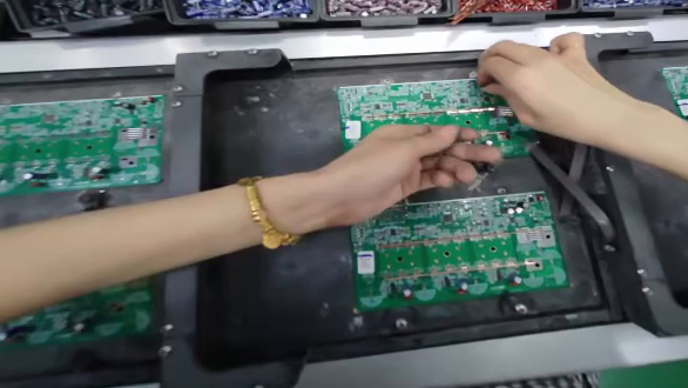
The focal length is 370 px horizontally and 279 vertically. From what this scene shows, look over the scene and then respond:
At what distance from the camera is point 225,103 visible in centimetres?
31.9

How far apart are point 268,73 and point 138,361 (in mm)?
288

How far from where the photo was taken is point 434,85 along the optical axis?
0.296 meters

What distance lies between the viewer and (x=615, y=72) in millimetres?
281

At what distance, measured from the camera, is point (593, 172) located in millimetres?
263

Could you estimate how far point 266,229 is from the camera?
0.740ft

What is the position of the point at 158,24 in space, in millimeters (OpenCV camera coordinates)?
(-166, -198, 322)

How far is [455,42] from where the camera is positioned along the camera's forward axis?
297 millimetres

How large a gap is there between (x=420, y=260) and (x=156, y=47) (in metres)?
0.324

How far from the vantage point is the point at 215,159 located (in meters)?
0.325

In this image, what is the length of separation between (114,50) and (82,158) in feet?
0.400

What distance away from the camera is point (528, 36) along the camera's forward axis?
281mm

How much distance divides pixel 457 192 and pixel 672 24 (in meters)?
0.304

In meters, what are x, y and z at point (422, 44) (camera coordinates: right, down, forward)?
(0.069, -0.179, 0.301)

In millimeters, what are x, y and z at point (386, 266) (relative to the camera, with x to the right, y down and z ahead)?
(35, 70, 311)

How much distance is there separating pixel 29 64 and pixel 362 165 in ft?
1.024

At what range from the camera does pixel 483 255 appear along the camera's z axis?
0.989 ft

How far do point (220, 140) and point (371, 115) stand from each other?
0.413ft
